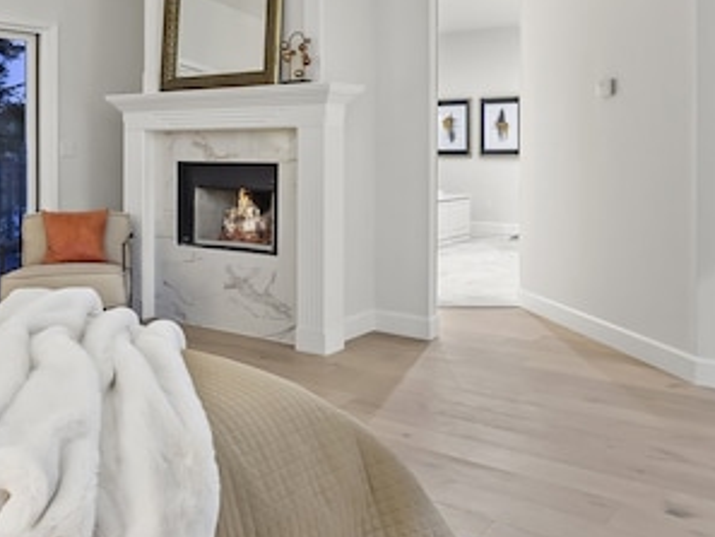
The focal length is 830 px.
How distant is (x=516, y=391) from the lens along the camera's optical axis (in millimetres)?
3993

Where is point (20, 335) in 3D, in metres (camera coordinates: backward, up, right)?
(-1.46, -0.12, -0.62)

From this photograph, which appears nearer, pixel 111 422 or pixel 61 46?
pixel 111 422

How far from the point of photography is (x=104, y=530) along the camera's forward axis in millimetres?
1047

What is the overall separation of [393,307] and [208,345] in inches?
45.9

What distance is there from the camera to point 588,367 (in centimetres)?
447

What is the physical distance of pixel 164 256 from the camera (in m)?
5.25

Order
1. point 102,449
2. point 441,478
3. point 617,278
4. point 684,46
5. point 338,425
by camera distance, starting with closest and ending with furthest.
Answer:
point 102,449, point 338,425, point 441,478, point 684,46, point 617,278

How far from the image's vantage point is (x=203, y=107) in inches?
189

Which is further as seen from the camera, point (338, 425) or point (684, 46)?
point (684, 46)

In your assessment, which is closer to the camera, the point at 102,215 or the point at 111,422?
the point at 111,422

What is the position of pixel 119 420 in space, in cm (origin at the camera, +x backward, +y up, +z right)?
(-126, -23, -37)

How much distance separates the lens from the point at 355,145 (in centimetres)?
490

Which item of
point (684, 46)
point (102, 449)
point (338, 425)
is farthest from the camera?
point (684, 46)

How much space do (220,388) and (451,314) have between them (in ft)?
14.4

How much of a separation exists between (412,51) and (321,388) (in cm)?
216

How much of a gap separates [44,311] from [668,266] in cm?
354

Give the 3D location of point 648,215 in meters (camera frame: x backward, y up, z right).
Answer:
(-4.57, 0.29, 1.53)

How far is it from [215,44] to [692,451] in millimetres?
3338

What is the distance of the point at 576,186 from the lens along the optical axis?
17.5 ft

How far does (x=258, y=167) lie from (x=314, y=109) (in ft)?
1.89

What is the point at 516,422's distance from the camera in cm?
353

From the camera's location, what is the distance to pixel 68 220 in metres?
4.99
